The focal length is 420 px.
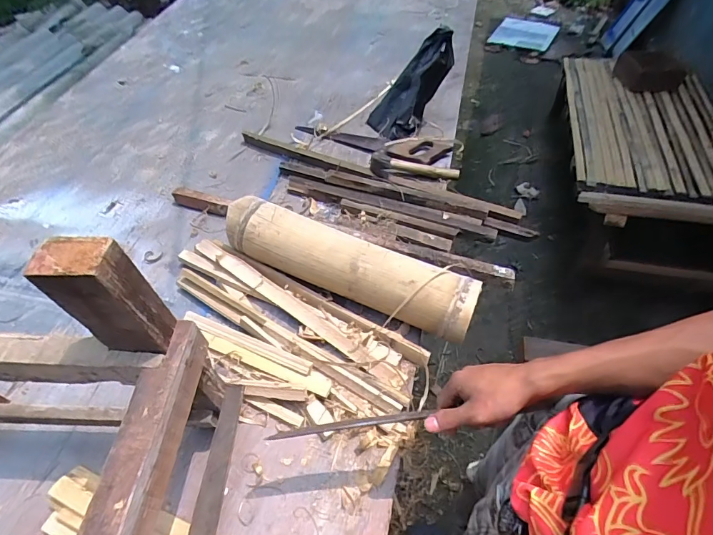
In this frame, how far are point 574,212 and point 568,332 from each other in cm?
54.7

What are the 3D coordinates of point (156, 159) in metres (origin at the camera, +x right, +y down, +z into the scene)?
(-0.511, -0.276, 1.062)

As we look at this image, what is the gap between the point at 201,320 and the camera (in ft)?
2.468

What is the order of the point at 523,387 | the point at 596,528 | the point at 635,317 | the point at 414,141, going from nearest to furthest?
1. the point at 596,528
2. the point at 523,387
3. the point at 414,141
4. the point at 635,317

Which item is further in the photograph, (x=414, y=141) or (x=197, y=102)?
(x=197, y=102)

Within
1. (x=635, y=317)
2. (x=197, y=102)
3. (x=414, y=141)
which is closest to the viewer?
(x=414, y=141)

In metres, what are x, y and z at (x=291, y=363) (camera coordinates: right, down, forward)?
(-0.106, 0.158, 0.685)

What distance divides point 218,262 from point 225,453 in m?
0.374

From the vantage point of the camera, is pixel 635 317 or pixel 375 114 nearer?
pixel 375 114

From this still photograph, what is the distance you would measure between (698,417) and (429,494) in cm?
110.7

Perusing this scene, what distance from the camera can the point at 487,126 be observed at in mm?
2326

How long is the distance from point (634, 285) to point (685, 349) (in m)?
1.316

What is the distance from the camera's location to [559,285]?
1.649 meters

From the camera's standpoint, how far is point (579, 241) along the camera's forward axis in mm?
1773

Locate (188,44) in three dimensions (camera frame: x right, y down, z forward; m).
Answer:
(-0.546, -0.725, 1.357)

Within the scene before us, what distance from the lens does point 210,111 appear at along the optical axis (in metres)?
1.166

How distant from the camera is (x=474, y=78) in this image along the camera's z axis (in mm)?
2547

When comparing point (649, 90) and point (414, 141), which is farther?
point (649, 90)

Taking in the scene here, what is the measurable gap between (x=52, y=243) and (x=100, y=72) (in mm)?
1231

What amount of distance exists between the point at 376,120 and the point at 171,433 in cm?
90.6

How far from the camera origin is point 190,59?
4.246 feet

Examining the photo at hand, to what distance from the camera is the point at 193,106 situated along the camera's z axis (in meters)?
1.178

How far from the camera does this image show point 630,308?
5.184ft
